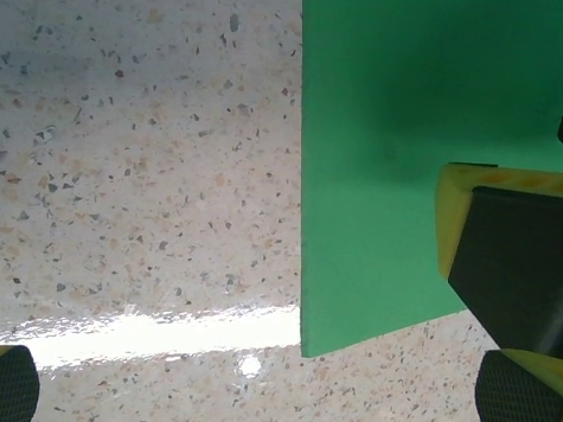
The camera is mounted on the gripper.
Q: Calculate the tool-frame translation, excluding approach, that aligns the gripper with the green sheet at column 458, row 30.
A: It's 8.3 centimetres to the right and 5.0 centimetres up in the gripper's frame.
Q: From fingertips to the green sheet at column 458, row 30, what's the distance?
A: The fingertips are 16.6 centimetres from the green sheet.
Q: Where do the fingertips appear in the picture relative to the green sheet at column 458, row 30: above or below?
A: In the picture, the fingertips are below the green sheet at column 458, row 30.
